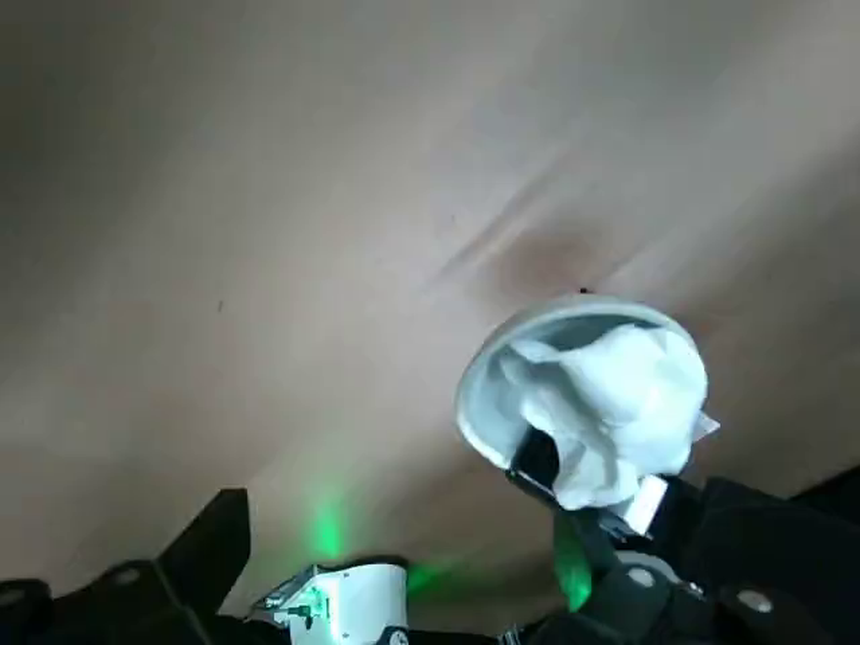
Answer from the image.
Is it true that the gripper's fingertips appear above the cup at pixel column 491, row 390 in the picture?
no
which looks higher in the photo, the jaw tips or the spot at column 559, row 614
the jaw tips
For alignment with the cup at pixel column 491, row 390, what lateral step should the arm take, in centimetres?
right 3.6
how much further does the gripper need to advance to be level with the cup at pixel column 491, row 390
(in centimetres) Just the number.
10.9
